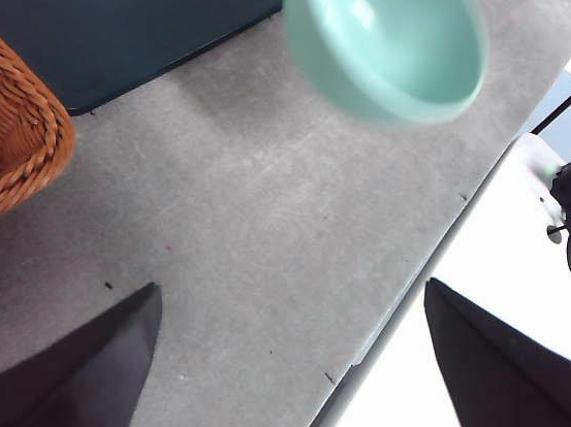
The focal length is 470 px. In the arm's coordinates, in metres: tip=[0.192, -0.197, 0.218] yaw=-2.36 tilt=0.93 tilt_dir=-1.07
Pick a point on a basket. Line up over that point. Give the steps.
Basket: at (14, 129)
Spot straight below the gripper: (183, 382)
Error right in the image ≈ -0.116 m
Error up in the image ≈ 0.123 m
Image right, in the arm's axes = (cos(yaw), sin(yaw)) = (cos(-2.36), sin(-2.36)) = (-0.710, -0.704)
Image up, in the arm's axes = (-sin(yaw), cos(yaw)) = (0.704, -0.710)
Move = error right * image right + error up * image up = -0.116 * (-0.710, -0.704) + 0.123 * (0.704, -0.710) = (0.169, -0.006) m
Goal = tip + move = (0.192, -0.197) + (0.169, -0.006) = (0.361, -0.203) m
Length of the move = sqrt(0.169^2 + (-0.006)^2) = 0.169 m
Already lined up (within 0.02 m)? 0.169 >= 0.02, so no
